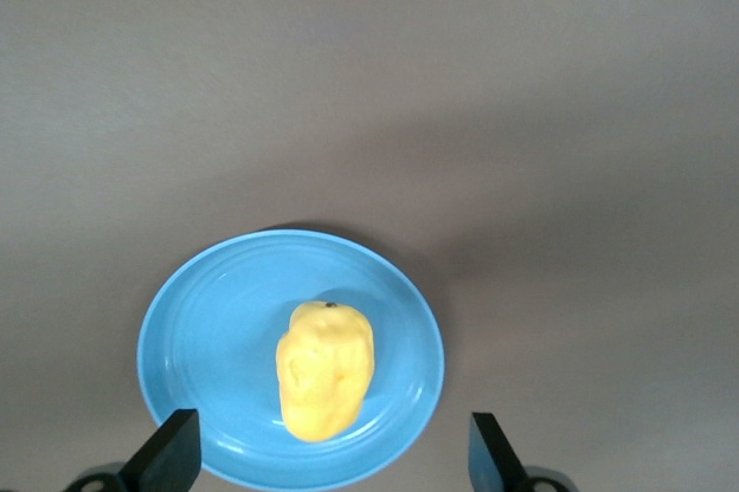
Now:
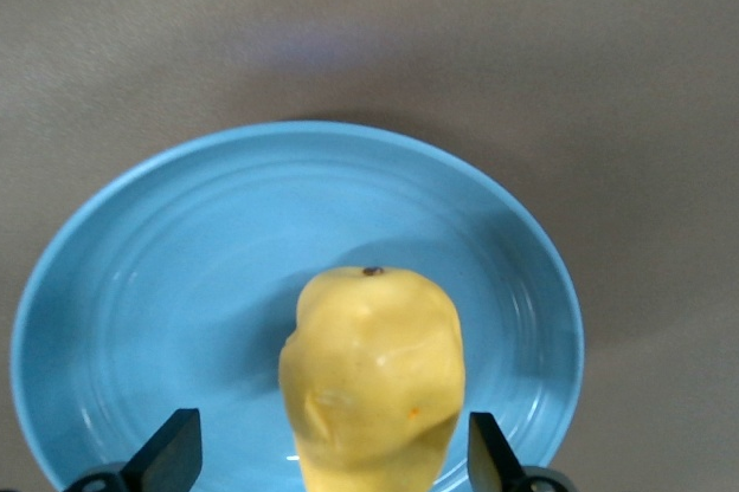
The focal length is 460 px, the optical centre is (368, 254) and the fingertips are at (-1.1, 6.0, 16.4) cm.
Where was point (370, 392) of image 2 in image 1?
[320, 365]
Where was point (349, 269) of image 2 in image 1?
[319, 302]
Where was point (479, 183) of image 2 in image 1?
[388, 268]
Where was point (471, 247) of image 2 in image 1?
[386, 298]
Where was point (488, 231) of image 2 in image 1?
[394, 290]
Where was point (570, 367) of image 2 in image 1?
[436, 369]
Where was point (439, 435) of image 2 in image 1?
[355, 393]
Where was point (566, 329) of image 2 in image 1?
[434, 350]
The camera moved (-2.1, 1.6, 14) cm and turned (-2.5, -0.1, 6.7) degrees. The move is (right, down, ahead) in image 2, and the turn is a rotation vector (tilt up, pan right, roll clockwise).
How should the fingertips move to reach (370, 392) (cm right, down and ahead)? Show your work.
Same point in image 1: (320, 365)
Lens distortion: small
With the camera's turn undone = (320, 365) rotated by (2.5, 0.1, -6.7) degrees = (333, 349)
Parallax in y = 349 - 392 = -43 px
Pixels from centre = 349 - 254 = 95 px
Depth = (focal length × move down - pixels from centre × move ahead) / parallax = (460 × 1.6 - 95 × 14) / (-43) = (736 - 1330) / (-43) = -594 / (-43) = 13.8 cm
Right of the camera = (x - centre x) × depth / focal length = (370 - 368) × 13.8 / 460 = 0.1 cm
Down from the camera = (y - centre y) × depth / focal length = (392 - 254) × 13.8 / 460 = 4.1 cm
Offset = (right, down, depth) - fingertips = (0.1, 4.1, 13.8) - (-1.1, 6.0, 16.4) = (1.2, -1.9, -2.6) cm
Between the fingers? no
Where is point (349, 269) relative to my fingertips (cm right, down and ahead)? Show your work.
Same point in image 1: (319, 302)
Lens distortion: small
With the camera's turn undone = (319, 302) rotated by (2.5, 0.1, -6.7) degrees = (325, 287)
Parallax in x = 325 - 349 = -24 px
Pixels from centre = 325 - 368 = -43 px
Depth = (focal length × move right - pixels from centre × move ahead) / parallax = (460 × (-2.1) - (-43) × 14) / (-24) = (-966 - (-602)) / (-24) = -364 / (-24) = 15.2 cm
Right of the camera = (x - centre x) × depth / focal length = (349 - 368) × 15.2 / 460 = -0.6 cm
Down from the camera = (y - centre y) × depth / focal length = (269 - 254) × 15.2 / 460 = 0.5 cm
Offset = (right, down, depth) - fingertips = (-0.6, 0.5, 15.2) - (-1.1, 6.0, 16.4) = (0.5, -5.5, -1.2) cm
Between the fingers? no
